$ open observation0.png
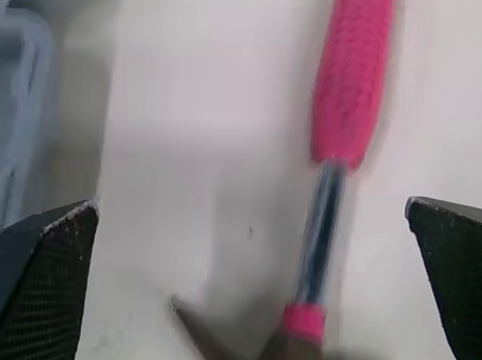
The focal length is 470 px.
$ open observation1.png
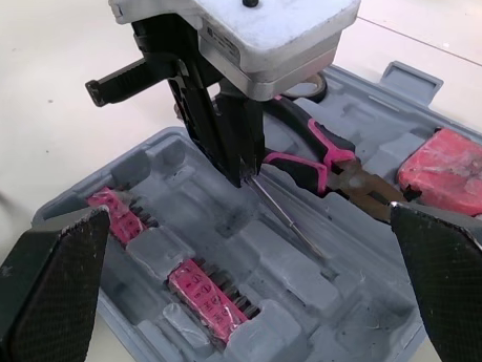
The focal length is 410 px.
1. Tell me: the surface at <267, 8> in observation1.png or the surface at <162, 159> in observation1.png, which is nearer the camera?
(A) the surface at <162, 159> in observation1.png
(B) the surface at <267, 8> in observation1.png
B
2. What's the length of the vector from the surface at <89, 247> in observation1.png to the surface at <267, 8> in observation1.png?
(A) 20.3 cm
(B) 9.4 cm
B
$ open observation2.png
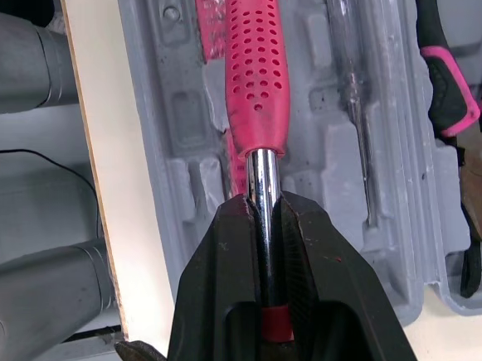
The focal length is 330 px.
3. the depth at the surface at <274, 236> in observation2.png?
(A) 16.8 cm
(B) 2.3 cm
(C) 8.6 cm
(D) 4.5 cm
C
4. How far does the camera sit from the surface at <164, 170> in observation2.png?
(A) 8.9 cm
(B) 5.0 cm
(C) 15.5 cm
C
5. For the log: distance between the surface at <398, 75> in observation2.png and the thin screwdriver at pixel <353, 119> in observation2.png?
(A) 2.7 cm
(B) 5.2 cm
A
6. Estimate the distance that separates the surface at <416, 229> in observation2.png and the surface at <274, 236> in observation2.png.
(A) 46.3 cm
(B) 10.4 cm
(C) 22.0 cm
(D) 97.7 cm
B
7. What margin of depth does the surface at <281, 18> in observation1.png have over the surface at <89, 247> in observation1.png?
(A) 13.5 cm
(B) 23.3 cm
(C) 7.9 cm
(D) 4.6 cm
D
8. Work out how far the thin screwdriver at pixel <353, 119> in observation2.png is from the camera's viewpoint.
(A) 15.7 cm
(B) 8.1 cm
A
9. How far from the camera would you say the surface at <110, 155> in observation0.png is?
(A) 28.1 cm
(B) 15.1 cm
B
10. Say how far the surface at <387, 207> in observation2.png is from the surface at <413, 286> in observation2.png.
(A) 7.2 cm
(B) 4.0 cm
B
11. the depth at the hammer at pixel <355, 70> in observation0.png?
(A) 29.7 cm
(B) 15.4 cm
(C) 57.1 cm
B
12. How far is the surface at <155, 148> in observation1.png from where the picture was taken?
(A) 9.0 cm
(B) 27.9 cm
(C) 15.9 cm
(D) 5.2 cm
B
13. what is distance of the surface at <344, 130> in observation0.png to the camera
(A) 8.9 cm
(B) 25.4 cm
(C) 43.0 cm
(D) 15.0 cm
D
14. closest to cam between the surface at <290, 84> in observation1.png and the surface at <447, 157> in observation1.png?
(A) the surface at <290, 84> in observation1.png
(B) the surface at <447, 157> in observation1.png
A
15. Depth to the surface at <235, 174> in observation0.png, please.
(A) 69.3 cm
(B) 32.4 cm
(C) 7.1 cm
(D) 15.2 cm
D
